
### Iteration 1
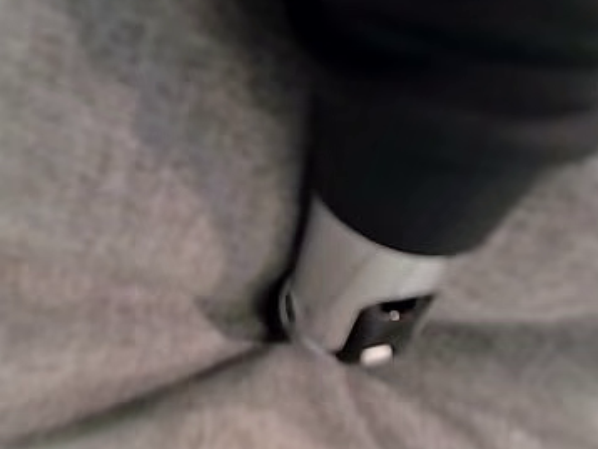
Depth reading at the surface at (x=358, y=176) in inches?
2.9 inches
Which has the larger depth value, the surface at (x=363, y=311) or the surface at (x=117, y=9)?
The surface at (x=363, y=311)

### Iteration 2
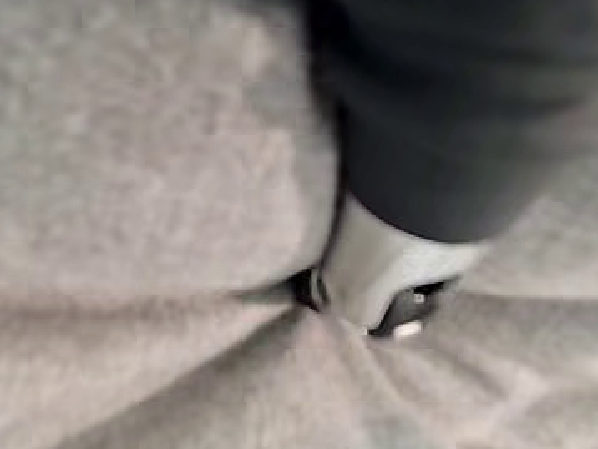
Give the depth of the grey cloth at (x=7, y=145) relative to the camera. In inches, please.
2.4 inches
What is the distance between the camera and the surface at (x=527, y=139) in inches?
2.6 inches
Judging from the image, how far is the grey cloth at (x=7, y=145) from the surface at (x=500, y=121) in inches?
2.4 inches
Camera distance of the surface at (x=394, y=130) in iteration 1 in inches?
2.7 inches
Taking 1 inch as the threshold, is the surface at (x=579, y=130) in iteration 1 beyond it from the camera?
Yes
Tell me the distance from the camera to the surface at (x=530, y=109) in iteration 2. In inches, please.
2.5 inches
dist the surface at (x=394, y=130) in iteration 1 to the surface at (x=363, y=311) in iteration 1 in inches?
1.4 inches
